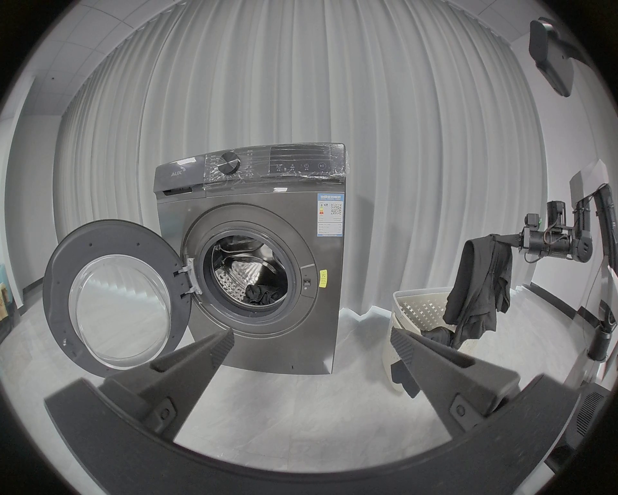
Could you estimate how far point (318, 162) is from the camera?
About 380mm.
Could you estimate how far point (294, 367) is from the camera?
About 587mm.
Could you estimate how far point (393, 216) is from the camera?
About 856mm.
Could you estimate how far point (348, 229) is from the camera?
About 906mm.
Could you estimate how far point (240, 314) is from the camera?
About 536mm.
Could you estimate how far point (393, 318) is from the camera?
About 557mm.
